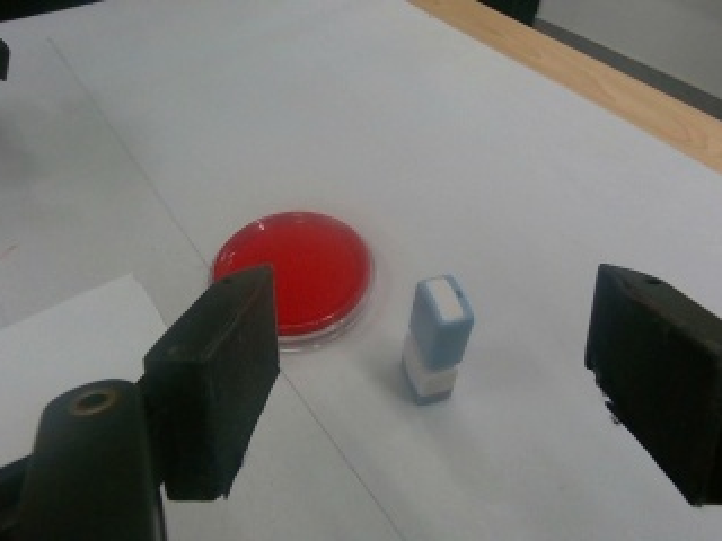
- Estimate depth: the little blue stamp located at x=436, y=336. Answer in cm.
- 17.2 centimeters.
- distance the spot at pixel x=321, y=327 and the little blue stamp located at x=436, y=336
Answer in cm.
- 6.5 centimeters.
- The spot at pixel x=321, y=327 is it farther from camera than the spot at pixel x=104, y=222?
- Nope.
- How much distance separates the camera from the spot at pixel x=98, y=163 in cm?
- 31.7 centimeters.
- Of the two, the spot at pixel x=23, y=298 and the spot at pixel x=490, y=382, which is closest to the camera?
- The spot at pixel x=490, y=382.
